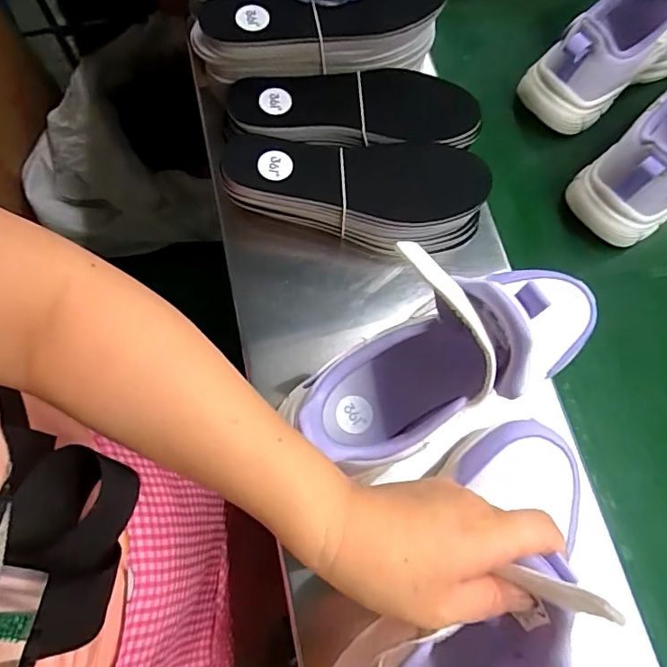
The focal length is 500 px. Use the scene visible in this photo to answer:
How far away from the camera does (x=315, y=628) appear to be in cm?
47.7

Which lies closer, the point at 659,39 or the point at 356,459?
the point at 356,459

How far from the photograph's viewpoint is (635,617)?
0.389m

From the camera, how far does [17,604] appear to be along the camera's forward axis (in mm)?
222

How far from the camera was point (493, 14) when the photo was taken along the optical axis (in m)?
0.564

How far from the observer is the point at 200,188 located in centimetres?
106.0

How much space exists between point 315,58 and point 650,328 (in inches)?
15.14

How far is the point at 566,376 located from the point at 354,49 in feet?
1.078

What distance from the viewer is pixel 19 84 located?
1.012m

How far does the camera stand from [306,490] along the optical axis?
0.793ft

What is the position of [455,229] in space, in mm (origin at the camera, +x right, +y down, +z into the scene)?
(100, -86, 405)

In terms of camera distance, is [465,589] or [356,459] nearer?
[465,589]

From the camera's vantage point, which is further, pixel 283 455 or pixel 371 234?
pixel 371 234

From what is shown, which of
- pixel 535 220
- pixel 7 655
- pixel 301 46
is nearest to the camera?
pixel 7 655

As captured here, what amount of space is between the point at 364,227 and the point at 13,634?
318 millimetres

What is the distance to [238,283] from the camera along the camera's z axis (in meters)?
0.412

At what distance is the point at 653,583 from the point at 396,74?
0.458 m

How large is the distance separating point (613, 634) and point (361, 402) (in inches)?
9.95

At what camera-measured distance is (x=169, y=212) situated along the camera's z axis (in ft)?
3.540

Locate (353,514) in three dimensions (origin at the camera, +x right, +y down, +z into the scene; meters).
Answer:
(0.009, 0.083, 0.239)

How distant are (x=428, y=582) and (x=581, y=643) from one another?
23.9cm

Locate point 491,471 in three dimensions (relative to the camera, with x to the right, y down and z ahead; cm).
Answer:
(10.2, 8.7, 33.0)

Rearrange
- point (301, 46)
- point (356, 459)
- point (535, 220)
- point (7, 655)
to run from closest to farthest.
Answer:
point (7, 655) < point (356, 459) < point (301, 46) < point (535, 220)
